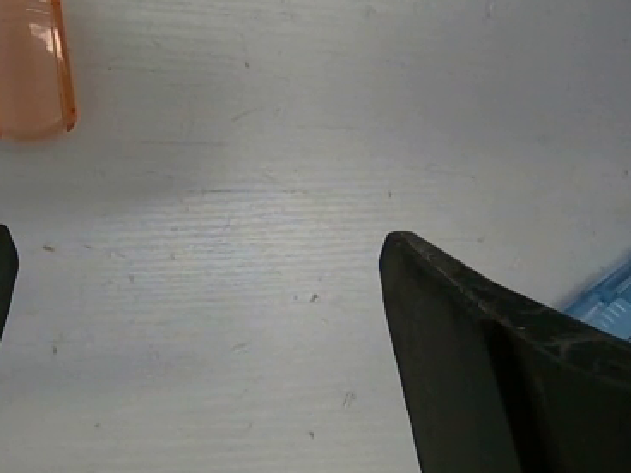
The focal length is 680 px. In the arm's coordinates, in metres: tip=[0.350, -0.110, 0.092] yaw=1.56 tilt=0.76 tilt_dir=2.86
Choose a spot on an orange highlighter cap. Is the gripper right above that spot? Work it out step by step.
Orange highlighter cap: pixel (28, 89)
Where the gripper would land: (148, 185)
Gap right in the image ~ -0.036 m
Gap up in the image ~ 0.032 m
Image right, in the arm's axes = (cos(yaw), sin(yaw)) = (cos(1.56), sin(1.56)) = (0.011, 1.000)
Image up, in the arm's axes = (-sin(yaw), cos(yaw)) = (-1.000, 0.011)
Move = gap right * image right + gap up * image up = -0.036 * (0.011, 1.000) + 0.032 * (-1.000, 0.011) = (-0.032, -0.036) m
Goal = tip + move = (0.350, -0.110) + (-0.032, -0.036) = (0.318, -0.146) m
Distance to move = sqrt((-0.032)**2 + (-0.036)**2) = 0.048 m
Lined up (within 0.02 m)? 0.048 >= 0.02, so no
